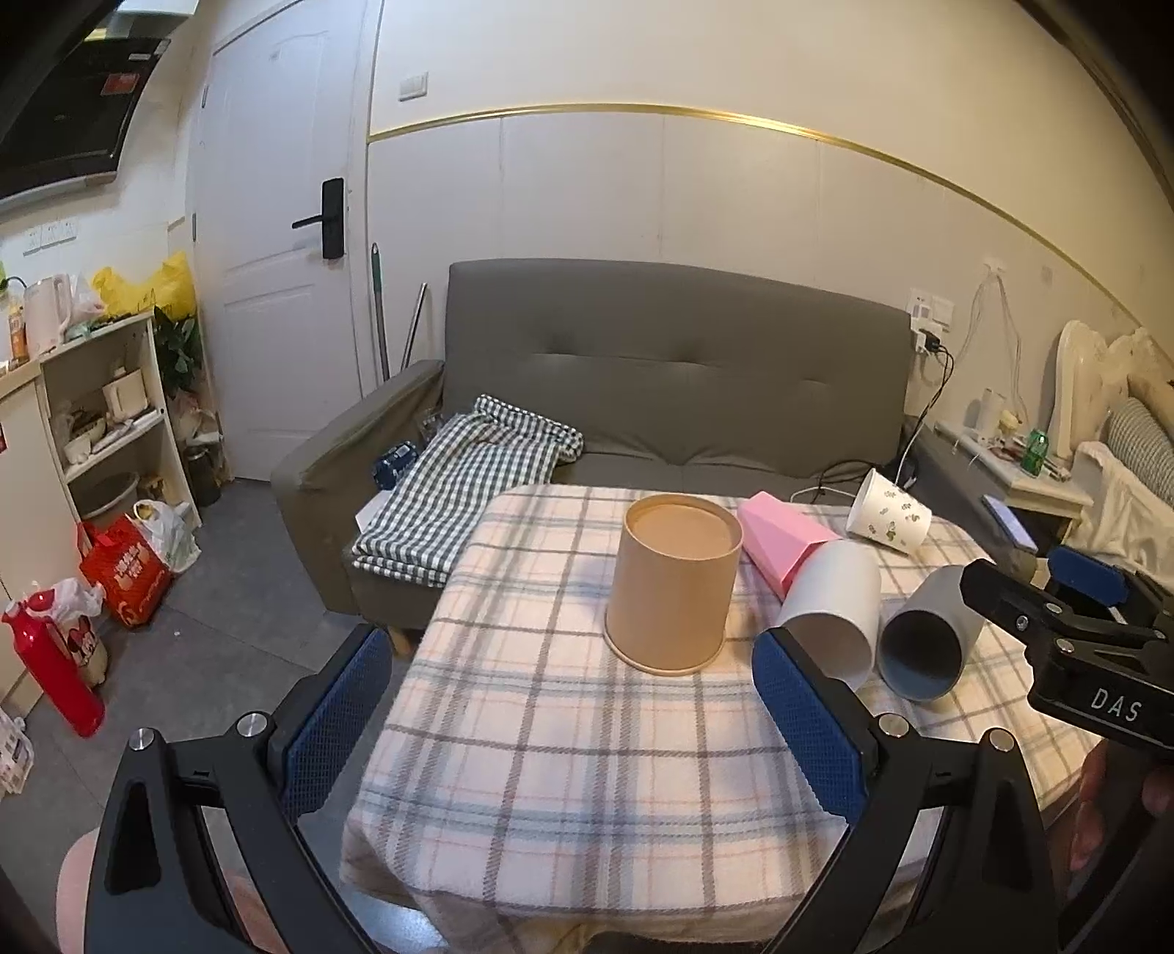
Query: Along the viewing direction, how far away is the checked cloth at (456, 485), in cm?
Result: 79.9 centimetres
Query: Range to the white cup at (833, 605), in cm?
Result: 22.2 centimetres
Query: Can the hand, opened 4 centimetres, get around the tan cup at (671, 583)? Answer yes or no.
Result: no
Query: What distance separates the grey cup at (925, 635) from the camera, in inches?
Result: 10.5 inches
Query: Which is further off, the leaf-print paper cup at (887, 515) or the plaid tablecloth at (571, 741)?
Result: the leaf-print paper cup
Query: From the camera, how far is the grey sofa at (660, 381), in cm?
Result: 97.2 centimetres
